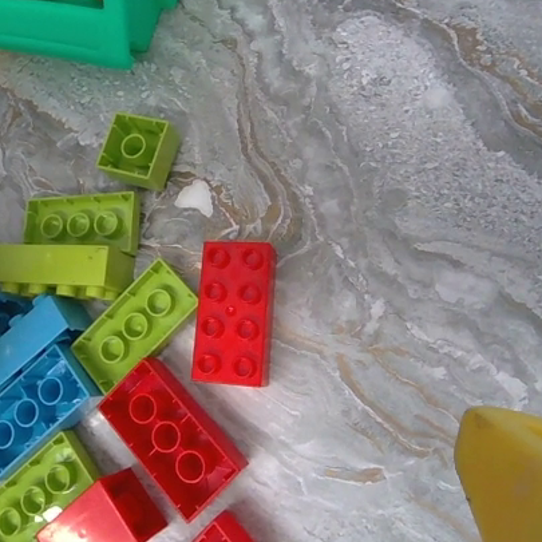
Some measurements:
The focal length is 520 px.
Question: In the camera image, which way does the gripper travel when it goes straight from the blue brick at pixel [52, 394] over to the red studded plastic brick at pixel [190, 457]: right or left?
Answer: right

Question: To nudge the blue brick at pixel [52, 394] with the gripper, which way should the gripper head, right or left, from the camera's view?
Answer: left

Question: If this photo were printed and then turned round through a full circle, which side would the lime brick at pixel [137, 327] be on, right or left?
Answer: left

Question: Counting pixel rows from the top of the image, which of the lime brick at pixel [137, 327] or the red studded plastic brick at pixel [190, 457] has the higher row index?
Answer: the red studded plastic brick

